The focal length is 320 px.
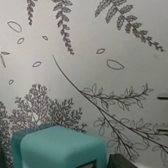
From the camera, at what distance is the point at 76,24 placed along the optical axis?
156mm

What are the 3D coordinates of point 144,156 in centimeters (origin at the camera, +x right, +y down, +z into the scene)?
(2.8, 3.4, 15.1)

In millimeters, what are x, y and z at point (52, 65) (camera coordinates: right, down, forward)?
(-16, -9, 166)

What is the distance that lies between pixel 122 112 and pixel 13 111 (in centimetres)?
6.7

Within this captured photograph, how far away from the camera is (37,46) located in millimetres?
168

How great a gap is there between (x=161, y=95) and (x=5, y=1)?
9.5cm

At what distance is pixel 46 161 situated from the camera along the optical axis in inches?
5.16

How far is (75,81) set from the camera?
0.161 meters

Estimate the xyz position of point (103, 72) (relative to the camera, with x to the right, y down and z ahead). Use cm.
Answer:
(0.9, -0.5, 15.3)

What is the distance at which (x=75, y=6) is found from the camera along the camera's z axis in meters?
0.154

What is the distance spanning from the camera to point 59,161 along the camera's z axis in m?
0.125

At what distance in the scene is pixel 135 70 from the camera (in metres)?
0.146

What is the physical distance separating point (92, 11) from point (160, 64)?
0.129 feet

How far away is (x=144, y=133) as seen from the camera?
14.9cm

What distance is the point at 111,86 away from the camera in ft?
0.501

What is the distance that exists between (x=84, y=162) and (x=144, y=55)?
0.173ft

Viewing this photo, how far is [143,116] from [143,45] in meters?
0.032
